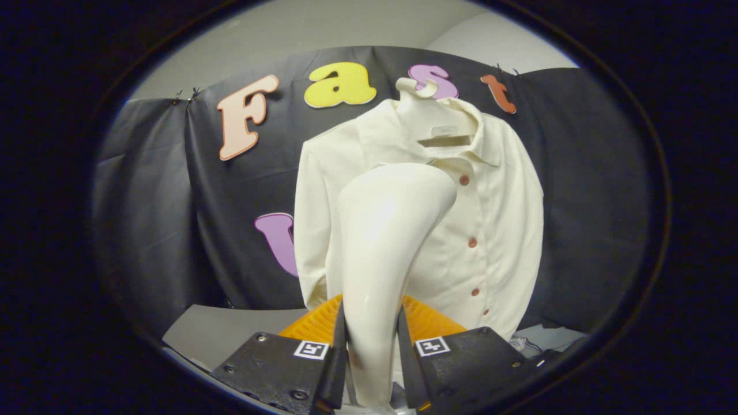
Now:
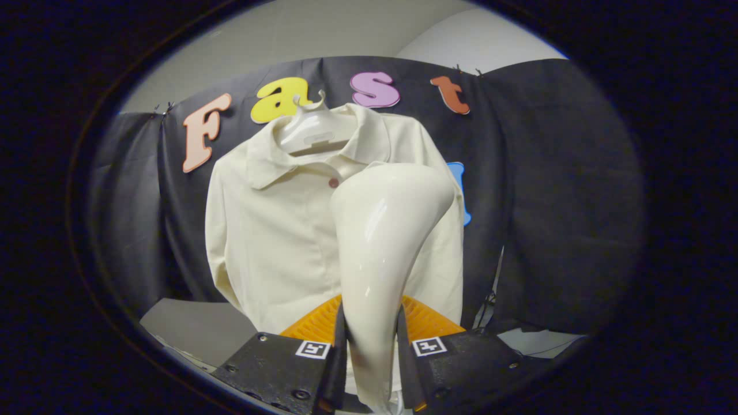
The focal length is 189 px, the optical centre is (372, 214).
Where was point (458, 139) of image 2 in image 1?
hidden
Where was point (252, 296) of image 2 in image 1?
hidden
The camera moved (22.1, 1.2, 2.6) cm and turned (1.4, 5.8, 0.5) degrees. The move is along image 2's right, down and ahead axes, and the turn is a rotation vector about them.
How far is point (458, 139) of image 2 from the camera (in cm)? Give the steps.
Match in image 1: hidden, so can't triangulate
Depth by eye: about 72.1 cm
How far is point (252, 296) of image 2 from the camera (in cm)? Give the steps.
Match in image 1: hidden, so can't triangulate
Depth by eye: about 22.9 cm
